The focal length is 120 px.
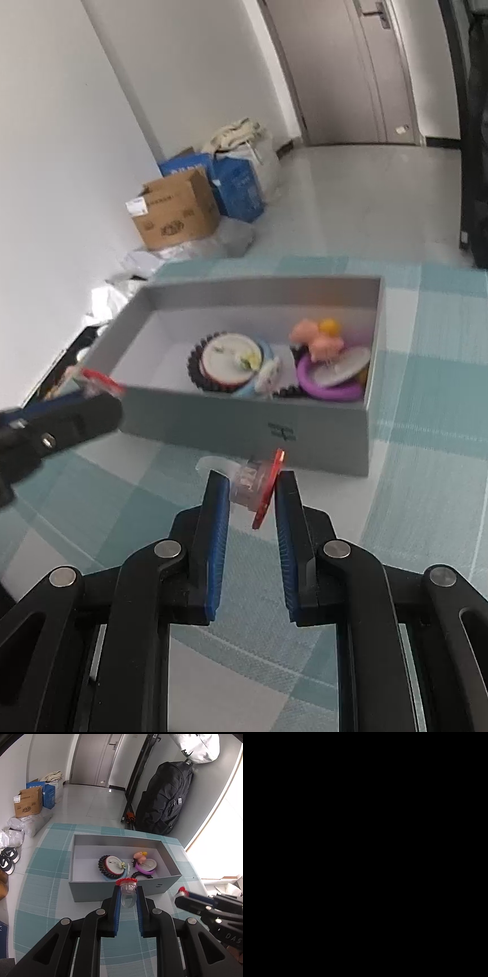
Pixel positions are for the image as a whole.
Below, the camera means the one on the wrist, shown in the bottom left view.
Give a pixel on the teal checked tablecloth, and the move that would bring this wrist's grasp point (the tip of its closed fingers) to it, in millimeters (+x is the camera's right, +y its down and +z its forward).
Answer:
[40,902], offset (-143, 33, 16)

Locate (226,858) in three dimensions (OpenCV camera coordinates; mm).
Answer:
(737, 8, 558)

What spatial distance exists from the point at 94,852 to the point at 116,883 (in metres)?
0.125

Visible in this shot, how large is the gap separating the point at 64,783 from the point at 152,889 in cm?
262.3

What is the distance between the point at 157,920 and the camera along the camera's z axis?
0.216ft

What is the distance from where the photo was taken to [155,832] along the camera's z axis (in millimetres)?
567

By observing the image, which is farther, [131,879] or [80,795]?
[80,795]

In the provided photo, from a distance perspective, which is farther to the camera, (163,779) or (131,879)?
(163,779)

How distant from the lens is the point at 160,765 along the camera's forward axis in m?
0.465

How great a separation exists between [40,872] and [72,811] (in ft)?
3.936

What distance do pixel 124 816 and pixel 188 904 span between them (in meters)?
1.125

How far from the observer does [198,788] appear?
37.3 cm

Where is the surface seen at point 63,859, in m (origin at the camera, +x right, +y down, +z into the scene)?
(-0.120, 0.007, 0.219)

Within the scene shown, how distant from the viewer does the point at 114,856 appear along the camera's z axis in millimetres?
246

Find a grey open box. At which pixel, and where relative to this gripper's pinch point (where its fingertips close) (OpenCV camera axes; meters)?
[83, 887], offset (-0.056, -0.001, 0.009)

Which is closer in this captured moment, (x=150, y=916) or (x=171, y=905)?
(x=150, y=916)

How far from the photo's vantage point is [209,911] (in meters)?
0.088

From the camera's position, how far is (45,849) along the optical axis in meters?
0.221

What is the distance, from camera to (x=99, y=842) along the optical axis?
0.702ft

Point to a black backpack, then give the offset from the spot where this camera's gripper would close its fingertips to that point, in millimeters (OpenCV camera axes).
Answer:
(165, 797), offset (186, -304, 317)
